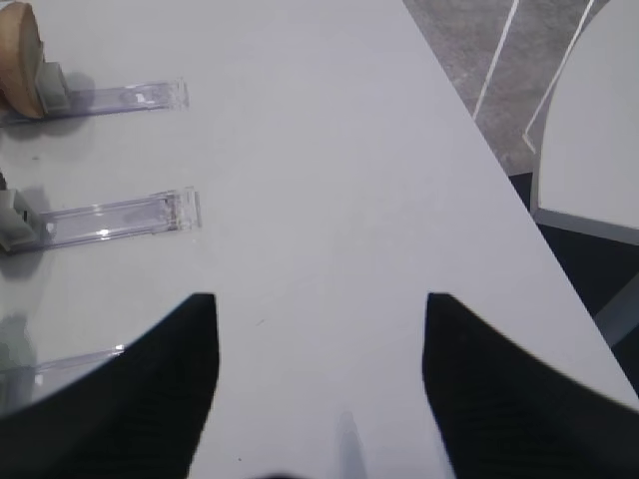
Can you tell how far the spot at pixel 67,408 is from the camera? 70 millimetres
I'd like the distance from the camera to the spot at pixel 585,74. 603 millimetres
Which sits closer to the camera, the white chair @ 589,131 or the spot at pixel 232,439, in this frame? The spot at pixel 232,439
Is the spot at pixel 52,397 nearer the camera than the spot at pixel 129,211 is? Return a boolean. True
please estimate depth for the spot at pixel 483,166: 443 millimetres
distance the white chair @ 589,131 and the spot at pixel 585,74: 110 millimetres
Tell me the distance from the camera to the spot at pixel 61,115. 458 millimetres
